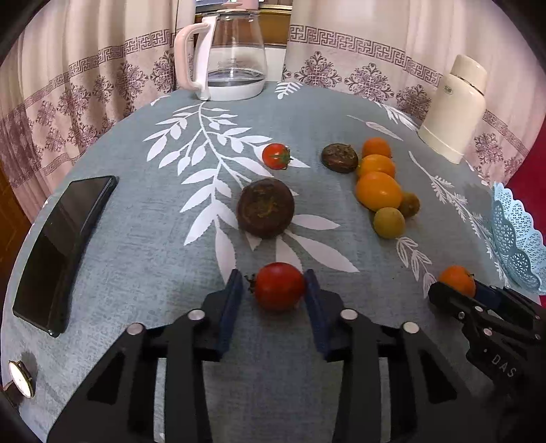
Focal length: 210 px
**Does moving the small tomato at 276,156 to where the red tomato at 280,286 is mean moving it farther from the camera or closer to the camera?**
closer

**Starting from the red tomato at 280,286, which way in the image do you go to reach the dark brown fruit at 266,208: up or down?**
up

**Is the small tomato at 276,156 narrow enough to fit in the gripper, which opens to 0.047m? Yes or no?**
yes

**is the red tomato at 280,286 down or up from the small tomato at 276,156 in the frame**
down

